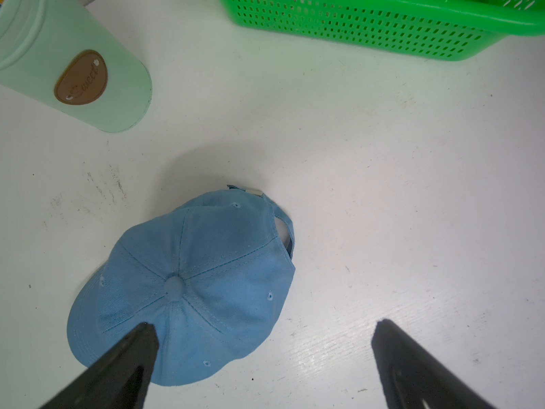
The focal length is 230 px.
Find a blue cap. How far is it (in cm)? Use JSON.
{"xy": [186, 282], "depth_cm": 17.2}
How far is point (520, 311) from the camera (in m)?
0.241
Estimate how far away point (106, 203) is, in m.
0.313
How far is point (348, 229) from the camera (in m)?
0.268
